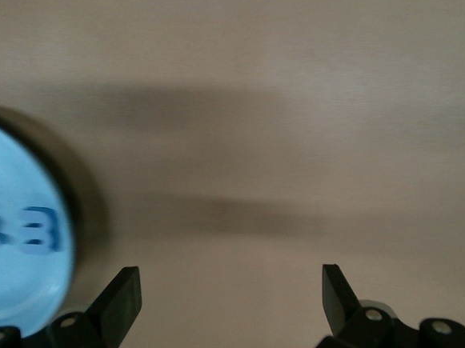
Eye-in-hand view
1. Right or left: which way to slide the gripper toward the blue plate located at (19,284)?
left
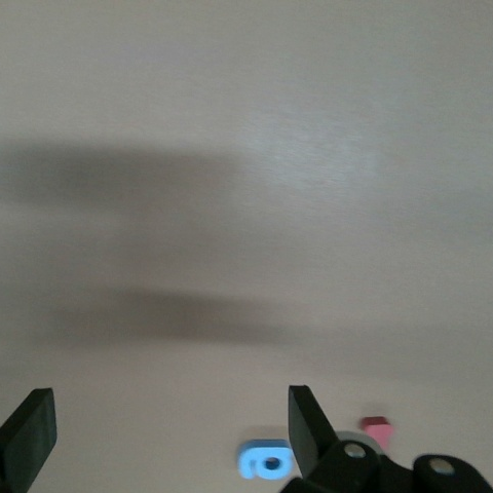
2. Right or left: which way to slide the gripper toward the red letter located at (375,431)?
right
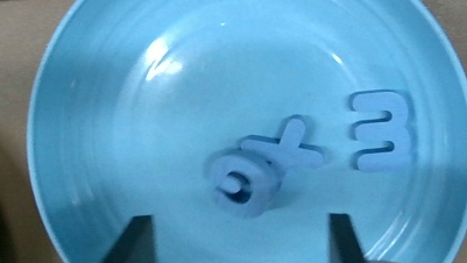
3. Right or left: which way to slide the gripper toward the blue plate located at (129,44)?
left
